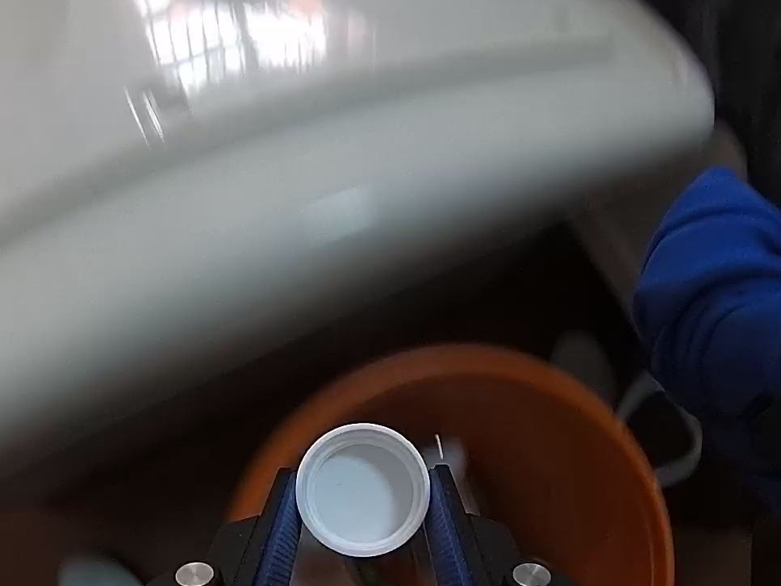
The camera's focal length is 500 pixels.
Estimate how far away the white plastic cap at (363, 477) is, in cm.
13.0
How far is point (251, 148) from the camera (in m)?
0.165
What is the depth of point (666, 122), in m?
0.211
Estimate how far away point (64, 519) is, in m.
0.443
